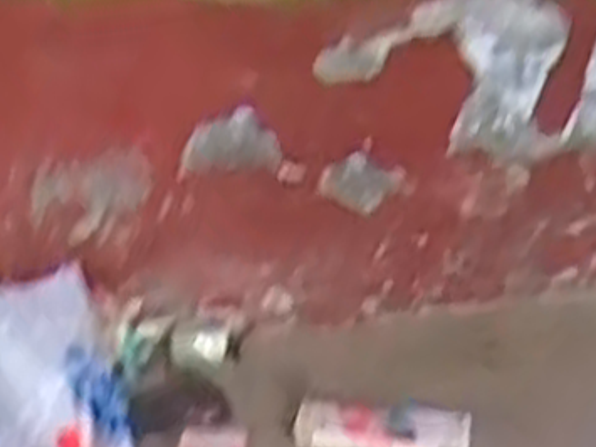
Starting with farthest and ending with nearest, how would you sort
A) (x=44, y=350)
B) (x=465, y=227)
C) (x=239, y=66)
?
(x=465, y=227)
(x=239, y=66)
(x=44, y=350)

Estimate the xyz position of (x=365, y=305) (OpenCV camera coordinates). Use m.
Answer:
(0.105, 0.128, 2.088)

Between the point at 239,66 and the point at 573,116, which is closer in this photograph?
the point at 239,66

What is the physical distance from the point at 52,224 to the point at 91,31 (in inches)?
10.34

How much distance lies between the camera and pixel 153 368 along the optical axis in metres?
1.811

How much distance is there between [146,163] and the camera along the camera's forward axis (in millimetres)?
1876

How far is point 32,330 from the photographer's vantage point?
57.02 inches

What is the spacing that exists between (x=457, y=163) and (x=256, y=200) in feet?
1.123

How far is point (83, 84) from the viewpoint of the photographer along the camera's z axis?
70.52 inches

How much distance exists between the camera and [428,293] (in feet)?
6.975

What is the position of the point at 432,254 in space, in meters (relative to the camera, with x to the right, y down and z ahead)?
(0.212, 0.049, 2.101)

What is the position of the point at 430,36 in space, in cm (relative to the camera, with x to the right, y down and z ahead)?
(19.9, -28.0, 200.3)

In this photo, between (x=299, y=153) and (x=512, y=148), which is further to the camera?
(x=512, y=148)

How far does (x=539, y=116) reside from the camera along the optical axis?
221.3cm

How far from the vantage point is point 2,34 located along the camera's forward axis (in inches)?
68.46

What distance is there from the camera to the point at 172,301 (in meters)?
1.931

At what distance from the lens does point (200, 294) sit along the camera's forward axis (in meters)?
2.018

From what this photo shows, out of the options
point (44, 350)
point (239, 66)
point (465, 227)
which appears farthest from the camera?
point (465, 227)

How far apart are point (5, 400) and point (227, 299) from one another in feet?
2.149

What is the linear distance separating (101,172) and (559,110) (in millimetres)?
796

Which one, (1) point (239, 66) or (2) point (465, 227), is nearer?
(1) point (239, 66)

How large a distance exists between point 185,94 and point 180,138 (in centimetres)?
6.3

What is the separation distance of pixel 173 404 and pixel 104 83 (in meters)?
0.433
